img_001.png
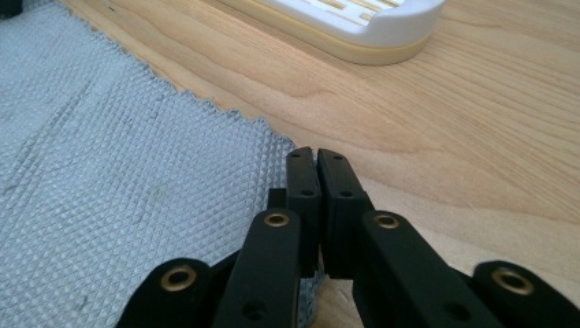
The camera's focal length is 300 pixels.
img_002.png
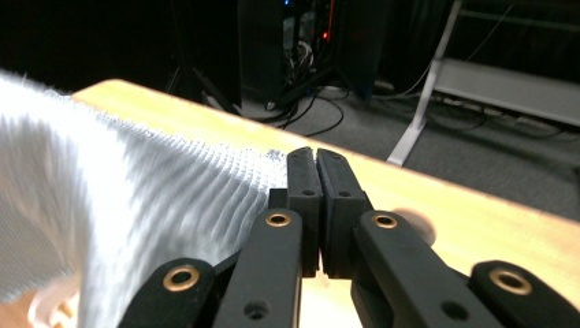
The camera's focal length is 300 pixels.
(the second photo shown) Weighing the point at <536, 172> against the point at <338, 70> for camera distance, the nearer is the point at <536, 172>.
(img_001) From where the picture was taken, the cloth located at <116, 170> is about 119mm away.
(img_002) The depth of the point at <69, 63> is 1078mm.
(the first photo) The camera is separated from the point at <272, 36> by 159mm.
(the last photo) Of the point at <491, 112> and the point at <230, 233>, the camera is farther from the point at <491, 112>.
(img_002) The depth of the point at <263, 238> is 64mm.
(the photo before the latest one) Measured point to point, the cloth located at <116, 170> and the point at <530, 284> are 132mm apart.
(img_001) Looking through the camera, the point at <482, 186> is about 114mm away.
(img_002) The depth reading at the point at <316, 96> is 1824mm.
